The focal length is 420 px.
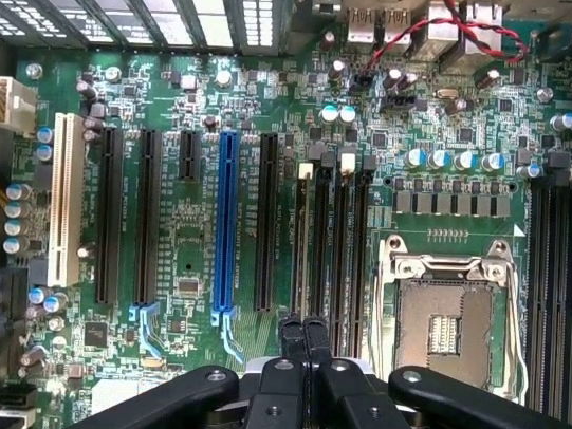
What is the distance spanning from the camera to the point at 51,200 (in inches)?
7.75

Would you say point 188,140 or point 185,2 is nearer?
point 185,2

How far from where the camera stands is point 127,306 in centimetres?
21.4

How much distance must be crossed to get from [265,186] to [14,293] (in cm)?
13.6

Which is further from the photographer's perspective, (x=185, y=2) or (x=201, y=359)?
(x=201, y=359)

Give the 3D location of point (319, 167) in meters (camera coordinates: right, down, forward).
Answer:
(0.017, -0.023, 0.207)

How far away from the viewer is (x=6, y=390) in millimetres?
205

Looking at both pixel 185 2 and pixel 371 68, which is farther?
pixel 371 68

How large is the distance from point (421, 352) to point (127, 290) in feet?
0.51

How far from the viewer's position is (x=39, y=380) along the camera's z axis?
0.691ft

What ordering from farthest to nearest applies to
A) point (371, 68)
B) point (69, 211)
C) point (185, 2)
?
point (371, 68) → point (69, 211) → point (185, 2)

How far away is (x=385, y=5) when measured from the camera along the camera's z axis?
20.0 centimetres

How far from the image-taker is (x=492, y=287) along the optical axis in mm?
219

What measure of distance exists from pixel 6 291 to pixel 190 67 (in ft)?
0.48

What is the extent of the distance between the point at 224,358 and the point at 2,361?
4.22 inches

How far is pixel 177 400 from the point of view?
0.295 feet

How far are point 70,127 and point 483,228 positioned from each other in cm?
21.6

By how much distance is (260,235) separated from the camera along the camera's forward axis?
0.682 ft

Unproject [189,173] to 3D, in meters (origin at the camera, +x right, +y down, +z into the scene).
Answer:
(-0.048, -0.020, 0.205)

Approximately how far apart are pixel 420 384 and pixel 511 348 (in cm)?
15.2

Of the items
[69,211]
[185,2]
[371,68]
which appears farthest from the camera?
[371,68]

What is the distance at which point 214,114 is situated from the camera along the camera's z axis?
8.53 inches

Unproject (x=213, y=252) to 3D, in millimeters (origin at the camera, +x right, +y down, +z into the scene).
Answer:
(-38, 20, 216)
